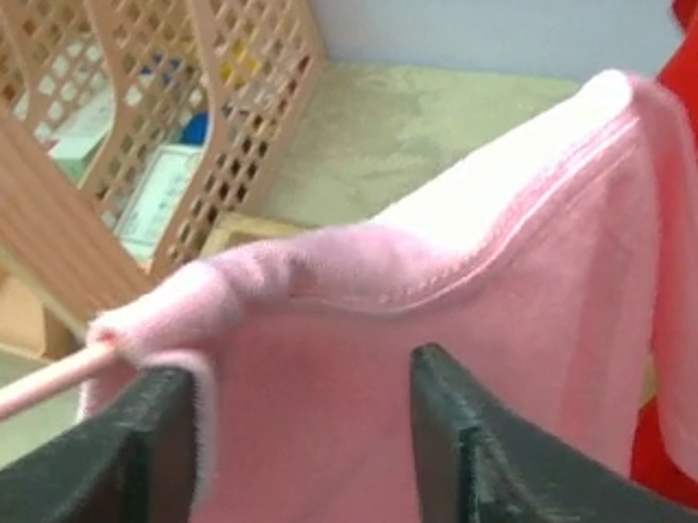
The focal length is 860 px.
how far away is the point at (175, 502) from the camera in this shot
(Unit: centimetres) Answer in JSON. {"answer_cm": 11.2}
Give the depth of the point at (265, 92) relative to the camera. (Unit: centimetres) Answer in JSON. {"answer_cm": 63.1}
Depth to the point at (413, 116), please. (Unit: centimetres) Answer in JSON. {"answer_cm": 65.6}
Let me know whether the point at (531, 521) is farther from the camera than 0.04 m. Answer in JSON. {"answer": true}
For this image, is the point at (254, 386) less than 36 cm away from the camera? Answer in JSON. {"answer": true}
